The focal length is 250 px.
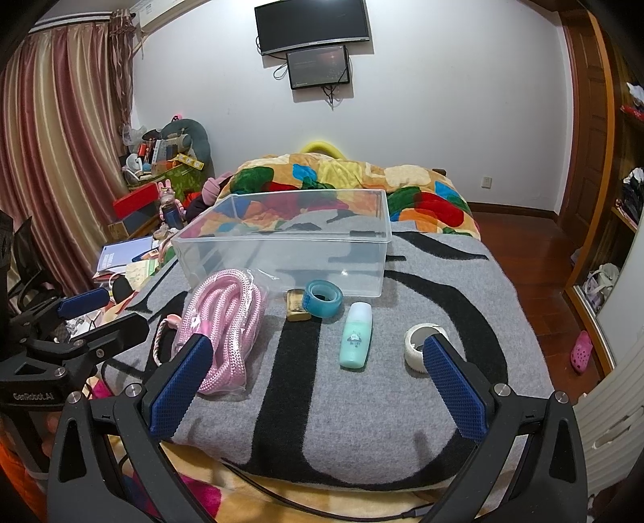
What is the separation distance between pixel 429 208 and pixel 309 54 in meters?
1.358

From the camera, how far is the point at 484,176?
151.6cm

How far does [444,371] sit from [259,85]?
1922 mm

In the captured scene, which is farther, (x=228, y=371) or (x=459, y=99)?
(x=459, y=99)

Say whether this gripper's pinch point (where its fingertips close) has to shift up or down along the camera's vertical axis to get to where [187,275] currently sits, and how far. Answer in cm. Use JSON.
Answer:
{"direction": "up", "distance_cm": 2.6}

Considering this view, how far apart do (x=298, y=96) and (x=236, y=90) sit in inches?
19.07

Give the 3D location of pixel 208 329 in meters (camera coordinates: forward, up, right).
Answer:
(0.203, -0.056, -0.097)

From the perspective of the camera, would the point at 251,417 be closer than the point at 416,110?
Yes

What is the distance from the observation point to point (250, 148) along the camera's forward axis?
1.707m

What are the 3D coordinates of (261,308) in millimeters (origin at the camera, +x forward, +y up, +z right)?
(219, -38, -50)

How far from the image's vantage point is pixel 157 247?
82.2cm

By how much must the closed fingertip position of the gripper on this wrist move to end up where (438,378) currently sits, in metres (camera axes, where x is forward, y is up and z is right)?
(-0.040, -0.011, 0.051)

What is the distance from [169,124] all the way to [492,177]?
2639 mm

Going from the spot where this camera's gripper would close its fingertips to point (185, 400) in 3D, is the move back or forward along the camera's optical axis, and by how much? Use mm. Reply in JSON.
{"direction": "back", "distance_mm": 54}

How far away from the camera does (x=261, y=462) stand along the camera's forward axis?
132 mm

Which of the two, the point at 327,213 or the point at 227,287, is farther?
the point at 327,213

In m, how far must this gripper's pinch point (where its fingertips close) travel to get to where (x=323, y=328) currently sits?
0.108

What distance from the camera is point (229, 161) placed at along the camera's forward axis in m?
1.784

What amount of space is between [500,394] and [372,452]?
0.114 metres

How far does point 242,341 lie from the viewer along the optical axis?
0.190 meters

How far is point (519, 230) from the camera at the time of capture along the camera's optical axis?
143.1 cm

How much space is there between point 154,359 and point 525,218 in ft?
8.055

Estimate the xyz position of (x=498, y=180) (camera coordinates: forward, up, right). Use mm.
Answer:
(1503, 686, 1438)

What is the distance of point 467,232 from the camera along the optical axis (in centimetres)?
57.6

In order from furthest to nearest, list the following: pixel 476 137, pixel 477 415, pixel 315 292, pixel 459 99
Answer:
1. pixel 476 137
2. pixel 459 99
3. pixel 315 292
4. pixel 477 415

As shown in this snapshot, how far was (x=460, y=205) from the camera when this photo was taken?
70.6 cm

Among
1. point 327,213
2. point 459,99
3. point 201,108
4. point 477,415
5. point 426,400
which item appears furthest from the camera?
point 201,108
